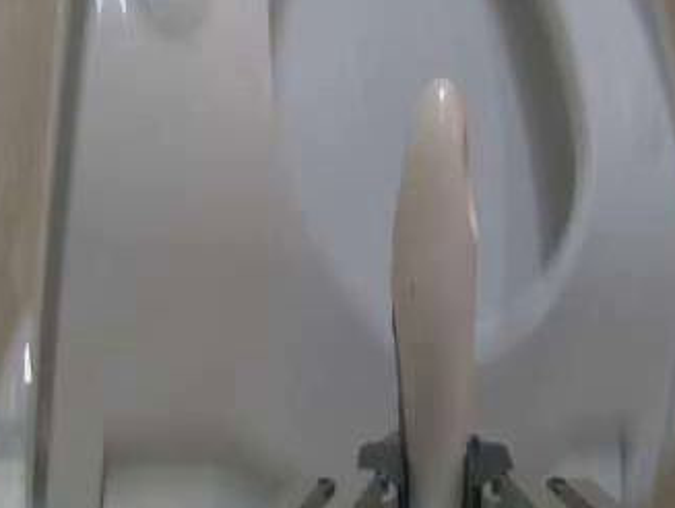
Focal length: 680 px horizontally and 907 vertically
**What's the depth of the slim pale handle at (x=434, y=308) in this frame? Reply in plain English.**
Looking through the camera, the slim pale handle at (x=434, y=308) is about 6.1 inches away.

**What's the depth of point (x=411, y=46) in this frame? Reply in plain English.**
Looking through the camera, point (x=411, y=46) is about 17.2 inches away.

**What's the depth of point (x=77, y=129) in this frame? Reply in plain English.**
Looking through the camera, point (x=77, y=129) is about 11.2 inches away.

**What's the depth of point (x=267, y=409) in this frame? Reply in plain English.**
Looking through the camera, point (x=267, y=409) is about 11.9 inches away.

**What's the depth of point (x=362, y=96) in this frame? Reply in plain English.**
Looking through the camera, point (x=362, y=96) is about 16.4 inches away.

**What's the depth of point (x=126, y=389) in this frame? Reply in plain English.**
Looking through the camera, point (x=126, y=389) is about 11.3 inches away.

